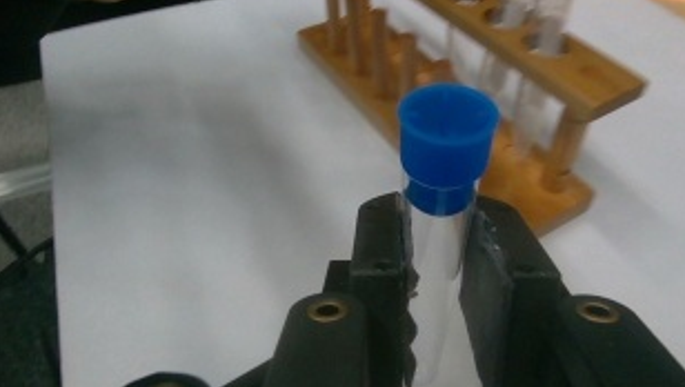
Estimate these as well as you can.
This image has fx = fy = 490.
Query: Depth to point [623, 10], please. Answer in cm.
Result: 41.2
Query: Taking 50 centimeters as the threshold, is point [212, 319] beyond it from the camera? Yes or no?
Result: no
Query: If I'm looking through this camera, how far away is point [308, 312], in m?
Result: 0.069
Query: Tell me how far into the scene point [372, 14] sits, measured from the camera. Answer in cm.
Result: 28.0
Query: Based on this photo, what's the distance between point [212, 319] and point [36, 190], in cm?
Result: 117.7
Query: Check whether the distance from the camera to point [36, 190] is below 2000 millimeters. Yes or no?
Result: yes
